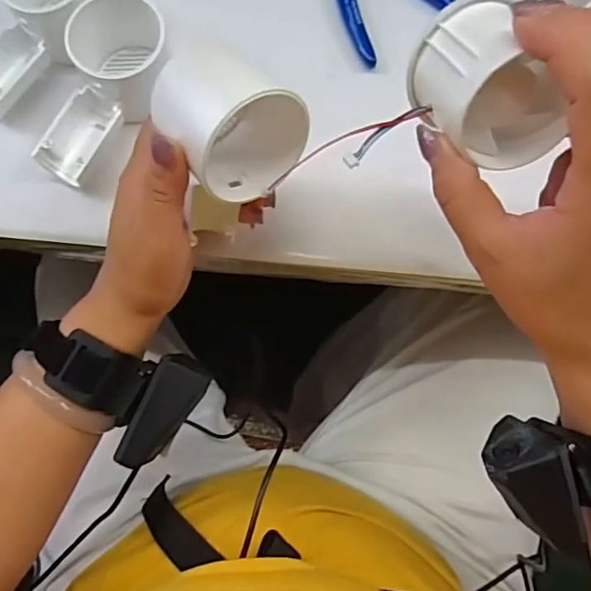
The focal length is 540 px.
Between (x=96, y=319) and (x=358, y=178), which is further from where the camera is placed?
(x=358, y=178)

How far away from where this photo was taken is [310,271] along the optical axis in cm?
36.5

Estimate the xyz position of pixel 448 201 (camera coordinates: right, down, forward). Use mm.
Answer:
(63, -39, 231)

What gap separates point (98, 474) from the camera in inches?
17.51

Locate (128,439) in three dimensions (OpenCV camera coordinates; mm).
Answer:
(-98, 84, 310)

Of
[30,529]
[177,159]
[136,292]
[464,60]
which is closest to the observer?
[464,60]

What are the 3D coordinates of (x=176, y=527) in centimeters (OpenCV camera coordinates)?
(-8.0, 15.5, 35.5)

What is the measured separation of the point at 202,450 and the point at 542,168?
13.86 inches

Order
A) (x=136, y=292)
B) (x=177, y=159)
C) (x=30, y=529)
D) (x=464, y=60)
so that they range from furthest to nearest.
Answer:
(x=30, y=529) > (x=136, y=292) > (x=177, y=159) > (x=464, y=60)

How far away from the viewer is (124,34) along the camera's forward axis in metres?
0.374

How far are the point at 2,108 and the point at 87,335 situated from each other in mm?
174

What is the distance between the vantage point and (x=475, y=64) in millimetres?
207

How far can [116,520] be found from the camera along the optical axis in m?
0.424

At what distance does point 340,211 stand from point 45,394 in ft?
0.689

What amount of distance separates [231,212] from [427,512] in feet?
0.910

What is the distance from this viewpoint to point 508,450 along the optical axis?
25.1cm

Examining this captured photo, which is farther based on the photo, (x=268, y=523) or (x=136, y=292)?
(x=268, y=523)

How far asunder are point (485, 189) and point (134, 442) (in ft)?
0.758

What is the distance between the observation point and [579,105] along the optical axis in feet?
0.605

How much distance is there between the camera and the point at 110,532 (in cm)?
42.0

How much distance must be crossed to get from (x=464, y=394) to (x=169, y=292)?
35.4 centimetres

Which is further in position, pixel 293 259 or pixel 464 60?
pixel 293 259

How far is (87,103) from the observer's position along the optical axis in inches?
13.72
